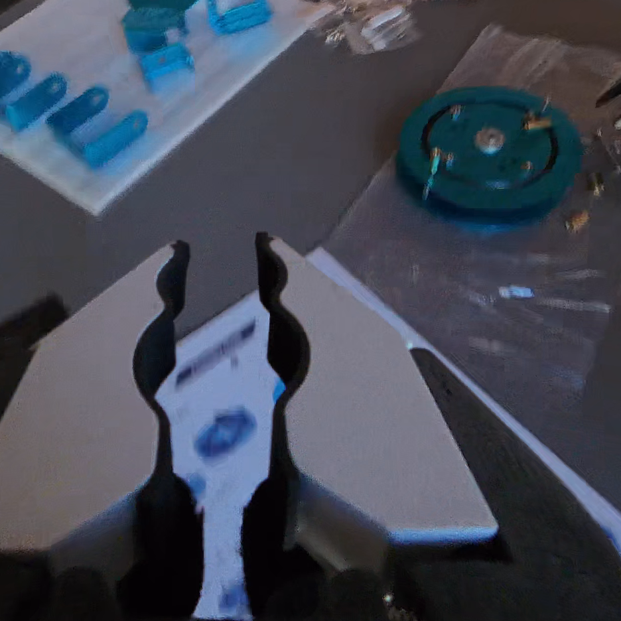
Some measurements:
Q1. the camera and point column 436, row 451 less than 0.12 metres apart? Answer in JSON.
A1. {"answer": true}

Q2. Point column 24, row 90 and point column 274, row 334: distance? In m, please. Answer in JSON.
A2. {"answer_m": 0.485}

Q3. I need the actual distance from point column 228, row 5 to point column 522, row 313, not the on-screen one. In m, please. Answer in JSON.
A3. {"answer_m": 0.400}

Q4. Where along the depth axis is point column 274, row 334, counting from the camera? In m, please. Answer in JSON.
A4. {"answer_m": 0.111}

